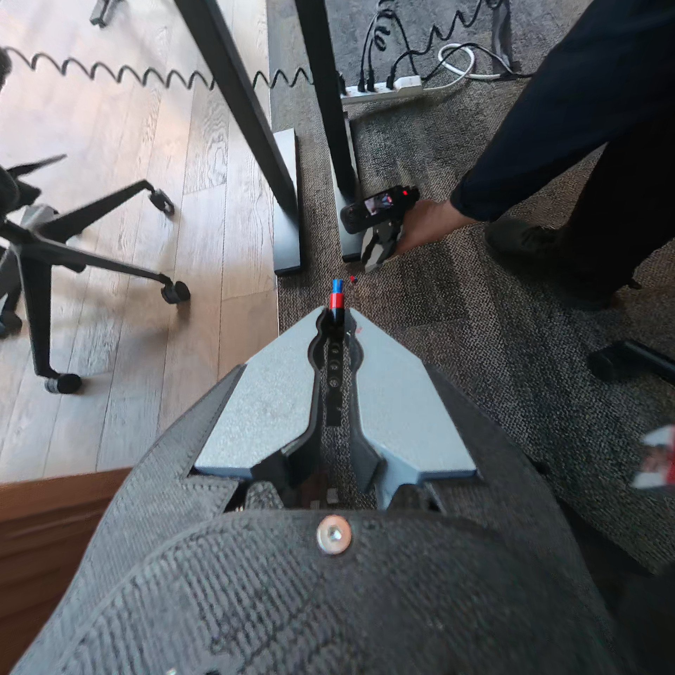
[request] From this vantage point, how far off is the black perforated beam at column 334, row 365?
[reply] ~131 millimeters
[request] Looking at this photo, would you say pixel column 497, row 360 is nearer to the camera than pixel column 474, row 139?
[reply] Yep
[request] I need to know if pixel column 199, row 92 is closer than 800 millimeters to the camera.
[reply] Nope
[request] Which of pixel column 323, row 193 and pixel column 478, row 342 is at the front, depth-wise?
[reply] Pixel column 478, row 342
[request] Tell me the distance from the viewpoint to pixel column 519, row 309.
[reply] ~642 millimeters
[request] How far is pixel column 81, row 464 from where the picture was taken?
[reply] ~725 millimeters
